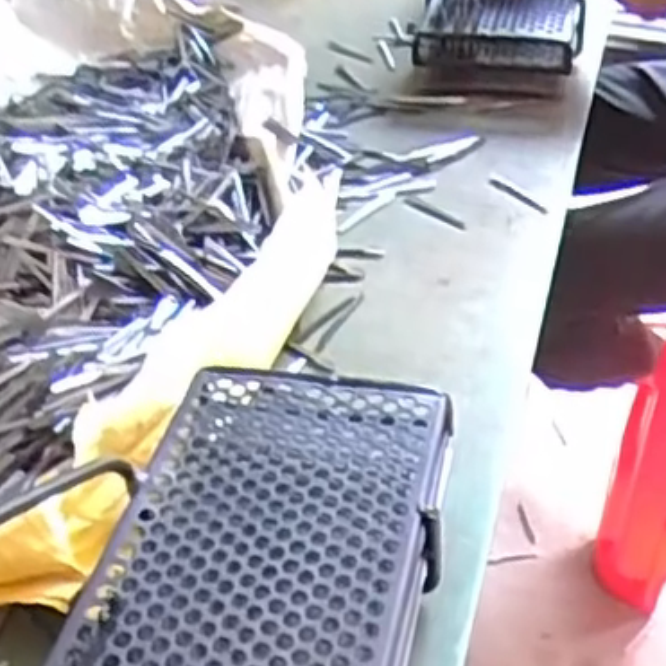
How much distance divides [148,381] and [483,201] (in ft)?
1.204

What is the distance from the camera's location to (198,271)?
0.751 metres

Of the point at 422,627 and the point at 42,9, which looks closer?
the point at 422,627

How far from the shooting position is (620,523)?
1.260 m

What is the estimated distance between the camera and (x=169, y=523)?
1.695ft

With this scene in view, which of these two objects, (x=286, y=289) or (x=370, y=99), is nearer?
(x=286, y=289)

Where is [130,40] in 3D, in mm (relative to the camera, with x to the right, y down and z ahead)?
(-217, -314, 1105)

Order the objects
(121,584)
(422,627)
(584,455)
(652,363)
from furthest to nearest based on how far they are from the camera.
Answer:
1. (584,455)
2. (652,363)
3. (422,627)
4. (121,584)

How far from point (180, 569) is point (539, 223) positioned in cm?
46.9

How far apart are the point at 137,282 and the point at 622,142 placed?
0.688 meters

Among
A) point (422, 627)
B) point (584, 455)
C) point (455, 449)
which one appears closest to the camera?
point (422, 627)

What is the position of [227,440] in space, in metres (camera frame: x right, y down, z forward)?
(-0.057, 0.058, 0.560)

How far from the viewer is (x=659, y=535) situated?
120.7 cm

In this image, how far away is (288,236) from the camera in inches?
29.94

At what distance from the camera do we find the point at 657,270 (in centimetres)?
93.4

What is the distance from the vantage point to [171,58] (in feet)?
3.618

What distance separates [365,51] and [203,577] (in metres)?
0.798

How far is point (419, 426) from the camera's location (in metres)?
0.559

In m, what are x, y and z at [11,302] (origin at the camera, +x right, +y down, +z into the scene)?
(-0.225, -0.022, 0.733)

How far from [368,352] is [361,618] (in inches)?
10.73

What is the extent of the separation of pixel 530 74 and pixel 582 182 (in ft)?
0.865

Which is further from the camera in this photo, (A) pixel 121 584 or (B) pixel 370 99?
(B) pixel 370 99

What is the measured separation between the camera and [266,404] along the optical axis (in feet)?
1.901
